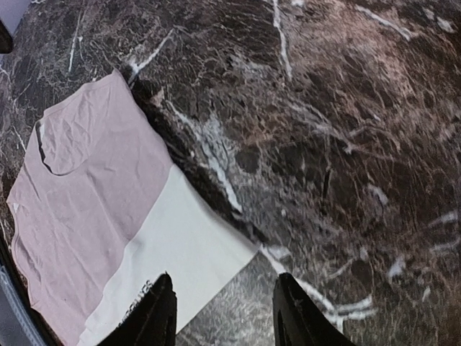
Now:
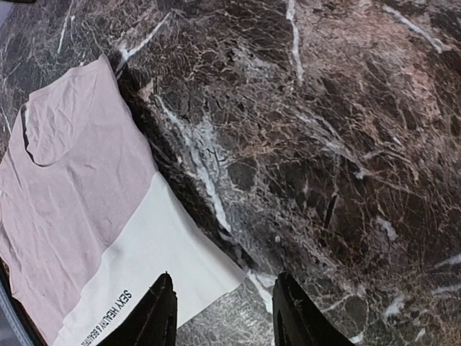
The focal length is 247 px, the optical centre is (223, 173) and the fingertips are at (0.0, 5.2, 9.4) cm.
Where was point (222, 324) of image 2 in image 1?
[241, 301]
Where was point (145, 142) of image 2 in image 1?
[161, 141]
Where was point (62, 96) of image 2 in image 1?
[77, 109]
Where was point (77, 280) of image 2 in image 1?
[99, 279]
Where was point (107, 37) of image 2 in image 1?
[117, 54]
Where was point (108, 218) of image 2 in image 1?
[129, 214]
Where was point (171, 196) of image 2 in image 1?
[187, 186]
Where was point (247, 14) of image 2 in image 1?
[240, 26]
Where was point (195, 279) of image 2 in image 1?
[213, 259]
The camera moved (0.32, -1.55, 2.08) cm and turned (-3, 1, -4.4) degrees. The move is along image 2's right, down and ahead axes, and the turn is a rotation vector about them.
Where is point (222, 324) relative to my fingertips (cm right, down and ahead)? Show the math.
In image 1: (241, 301)
Lens distortion: too large to triangulate
Estimated depth ≈ 13.2 cm
Right of the camera ≈ -0.1 cm
Down from the camera ≈ 9.3 cm
Offset = (right, down, depth) − fingertips = (-0.1, 9.3, 13.2) − (0.0, 5.2, 9.4) = (-0.1, 4.1, 3.8) cm
If I closed now, would that point be between the fingertips? no
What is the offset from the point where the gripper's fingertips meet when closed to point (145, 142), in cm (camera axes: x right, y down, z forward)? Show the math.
In image 1: (161, 141)
Lens distortion: small
Without the rotation = (161, 141) rotated by (3, -1, 4.4) degrees = (159, 123)
Disparity in y = 123 − 142 = -19 px
Pixels from centre = 123 − 173 = -50 px
Depth = (focal length × move down − pixels from centre × move ahead) ÷ disparity = (247 × (-1.55) − (-50) × 2.08) ÷ (-19) = (-382.85 − (-104)) ÷ (-19) = -278.85 ÷ (-19) = 14.7 cm
Right of the camera ≈ -4.8 cm
Down from the camera ≈ -1.9 cm
Offset = (right, down, depth) − fingertips = (-4.8, -1.9, 14.7) − (0.0, 5.2, 9.4) = (-4.8, -7.1, 5.3) cm
If I closed now, would that point be between the fingertips? no
